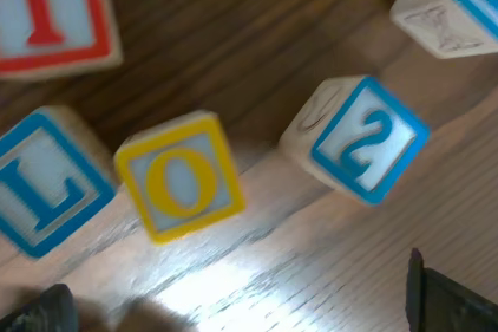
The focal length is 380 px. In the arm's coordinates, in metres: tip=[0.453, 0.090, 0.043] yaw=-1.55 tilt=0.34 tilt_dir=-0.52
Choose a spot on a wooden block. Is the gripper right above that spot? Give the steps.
Wooden block: at (174, 163)
Spot straight below the gripper: (211, 249)
Offset right in the image ≈ -0.013 m
Offset up in the image ≈ 0.036 m
Image right, in the arm's axes = (cos(yaw), sin(yaw)) = (cos(-1.55), sin(-1.55)) = (0.021, -1.000)
Image up, in the arm's axes = (-sin(yaw), cos(yaw)) = (1.000, 0.021)
Move = offset right × image right + offset up × image up = -0.013 × (0.021, -1.000) + 0.036 × (1.000, 0.021) = (0.036, 0.014) m
New position = tip + move = (0.453, 0.090) + (0.036, 0.014) = (0.489, 0.104) m
Length of the move = √(0.036² + 0.014²) = 0.039 m
Lined up (within 0.02 m)? 0.039 ≥ 0.02, so no
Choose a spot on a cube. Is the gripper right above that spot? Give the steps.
Cube: at (354, 136)
Spot straight below the gripper: (211, 249)
Offset right in the image ≈ 0.040 m
Offset up in the image ≈ 0.043 m
Image right, in the arm's axes = (cos(yaw), sin(yaw)) = (cos(-1.55), sin(-1.55)) = (0.021, -1.000)
Image up, in the arm's axes = (-sin(yaw), cos(yaw)) = (1.000, 0.021)
Move = offset right × image right + offset up × image up = 0.040 × (0.021, -1.000) + 0.043 × (1.000, 0.021) = (0.044, -0.039) m
New position = tip + move = (0.453, 0.090) + (0.044, -0.039) = (0.497, 0.051) m
Length of the move = √(0.044² + (-0.039)²) = 0.059 m
Lined up (within 0.02 m)? 0.059 ≥ 0.02, so no
